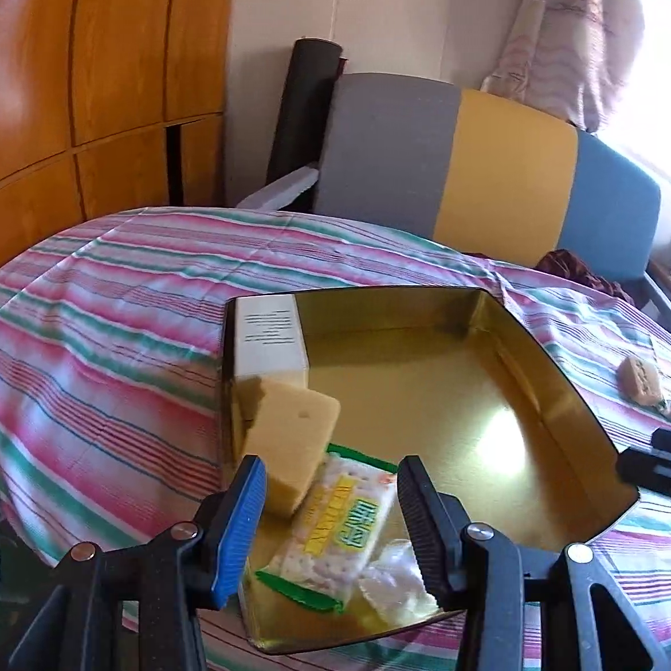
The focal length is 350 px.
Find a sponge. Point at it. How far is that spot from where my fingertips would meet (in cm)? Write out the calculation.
Where the fingertips would meet: at (330, 461), depth ≈ 13.1 cm
Sponge: at (292, 428), depth ≈ 21.2 cm
Forward = object depth − fingertip depth = 21.2 − 13.1 = 8.1 cm
Right of the fingertips ≈ -2.3 cm
Down from the fingertips ≈ 0.1 cm
Total distance = √(forward² + right² + down²) = √(8.1² + (-2.3)² + 0.1²) = 8.4 cm
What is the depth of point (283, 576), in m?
0.17
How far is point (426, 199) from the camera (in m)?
0.92
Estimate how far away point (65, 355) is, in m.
0.30
